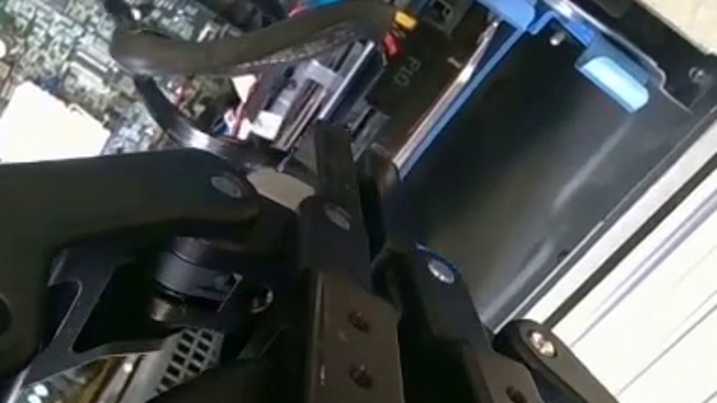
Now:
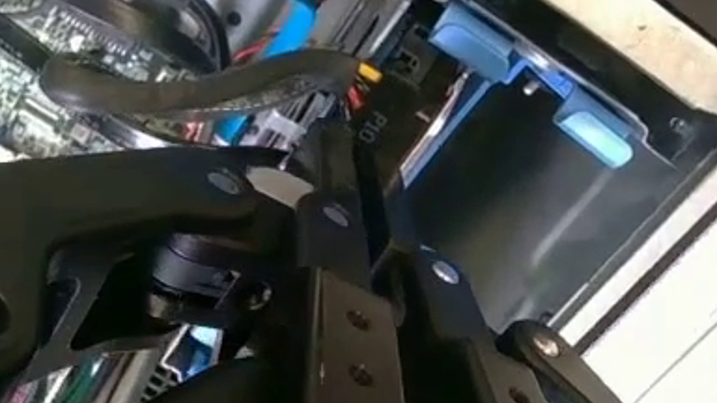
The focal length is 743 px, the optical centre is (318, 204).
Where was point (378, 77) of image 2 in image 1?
[413, 24]
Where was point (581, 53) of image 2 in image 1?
[602, 0]
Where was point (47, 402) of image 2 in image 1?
hidden
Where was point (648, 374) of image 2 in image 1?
[671, 332]
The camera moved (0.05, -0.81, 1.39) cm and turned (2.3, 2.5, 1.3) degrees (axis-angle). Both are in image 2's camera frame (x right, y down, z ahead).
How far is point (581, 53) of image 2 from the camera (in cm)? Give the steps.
Same point in image 1: (602, 0)
Lens distortion: small
Without the rotation = (602, 0) rotated by (-2.3, -2.5, -1.3) degrees = (559, 29)
Shift in y = 29 - 53 = -24 px
Pixels from centre = 29 - 204 = -175 px
Depth = (focal length · move down - pixels from centre · move ahead) / shift = (743 · (-0.81) - (-175) · 1.39) / (-24) = (-601.83 - (-243.25)) / (-24) = -358.58 / (-24) = 14.9 cm
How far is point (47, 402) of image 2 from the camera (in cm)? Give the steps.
Same point in image 1: hidden, so can't triangulate
Depth by eye ≈ 30.5 cm
